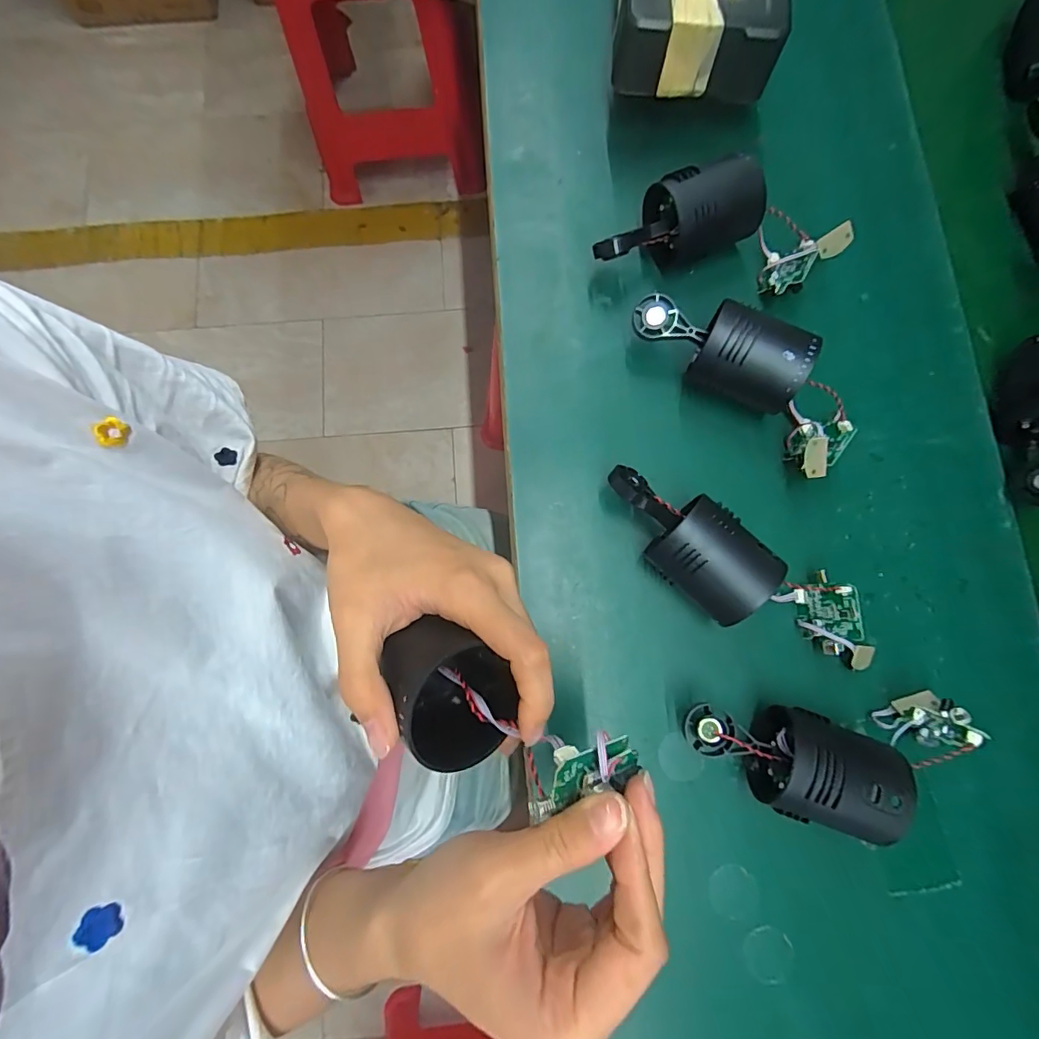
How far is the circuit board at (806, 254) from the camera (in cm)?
35.7
